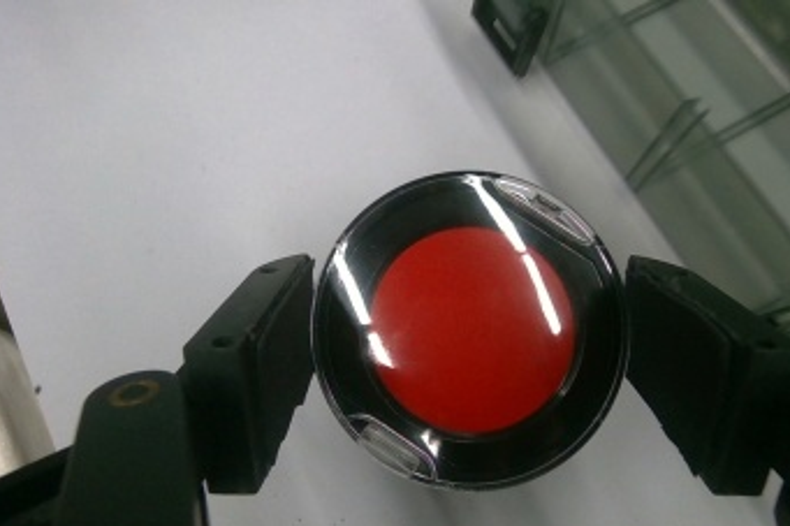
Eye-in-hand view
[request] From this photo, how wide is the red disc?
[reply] My estimate is 3.4 cm.
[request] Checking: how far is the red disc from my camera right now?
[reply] It's about 8.4 cm away.
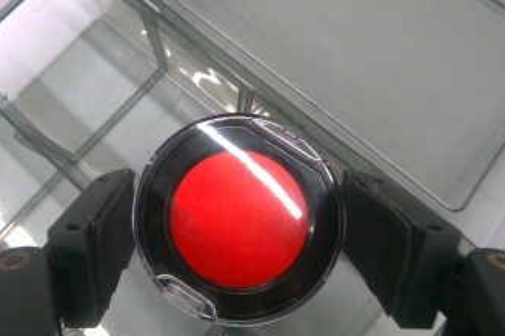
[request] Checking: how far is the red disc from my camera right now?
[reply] It's about 8.5 cm away.
